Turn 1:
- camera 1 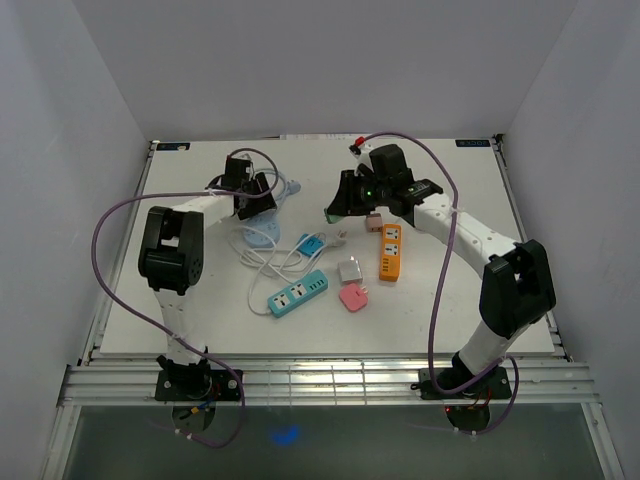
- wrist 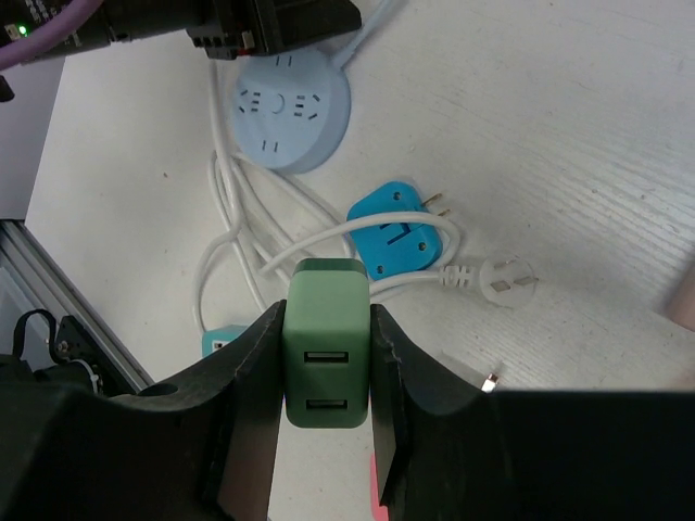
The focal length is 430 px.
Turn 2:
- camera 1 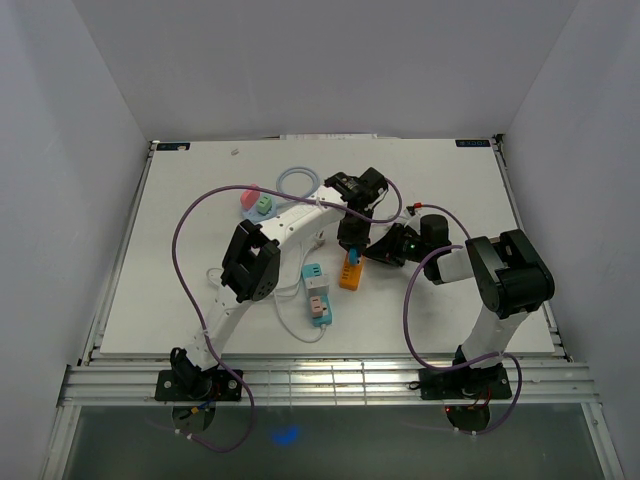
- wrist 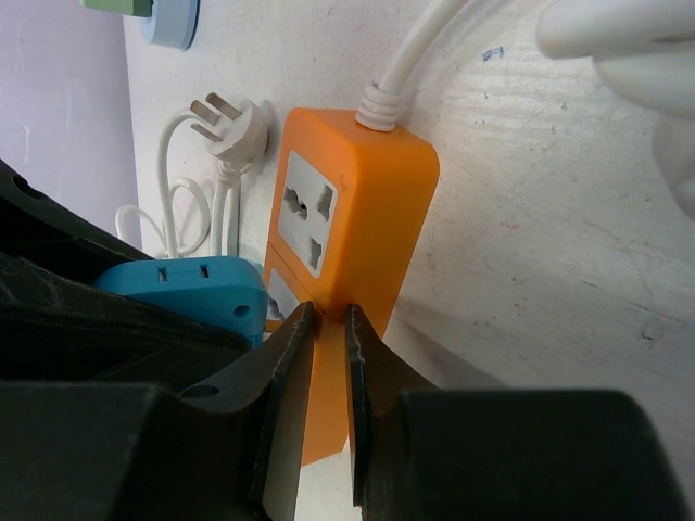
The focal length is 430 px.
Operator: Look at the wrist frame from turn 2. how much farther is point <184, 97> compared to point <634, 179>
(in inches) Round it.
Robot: 11 in farther.
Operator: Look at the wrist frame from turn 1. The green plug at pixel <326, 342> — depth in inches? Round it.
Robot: It's roughly 5 in from the lens.
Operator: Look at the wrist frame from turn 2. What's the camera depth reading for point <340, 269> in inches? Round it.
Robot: Looks like 5 in.
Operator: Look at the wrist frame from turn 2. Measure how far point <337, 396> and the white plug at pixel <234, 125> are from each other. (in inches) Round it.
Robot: Straight line: 6 in.
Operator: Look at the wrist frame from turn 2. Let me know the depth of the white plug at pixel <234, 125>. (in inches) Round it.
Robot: The white plug at pixel <234, 125> sits about 9 in away.
